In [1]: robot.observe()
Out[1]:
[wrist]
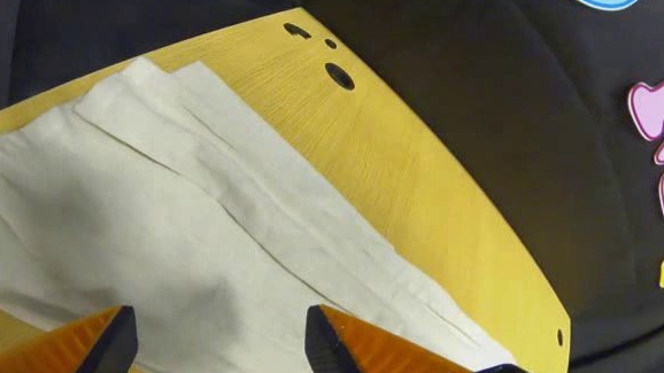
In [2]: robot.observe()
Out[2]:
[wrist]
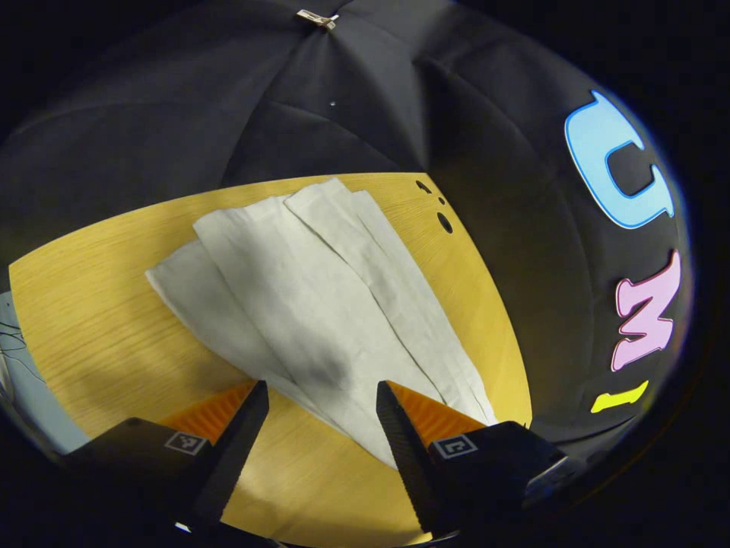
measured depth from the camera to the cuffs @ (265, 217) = 7.0 inches.
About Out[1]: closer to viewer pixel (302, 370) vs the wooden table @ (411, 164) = Pixel (302, 370).
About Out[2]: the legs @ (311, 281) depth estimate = 7.4 inches.
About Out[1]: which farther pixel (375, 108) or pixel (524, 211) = Pixel (524, 211).
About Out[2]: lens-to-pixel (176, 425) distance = 2.3 inches.
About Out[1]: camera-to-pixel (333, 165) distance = 14.7 inches.
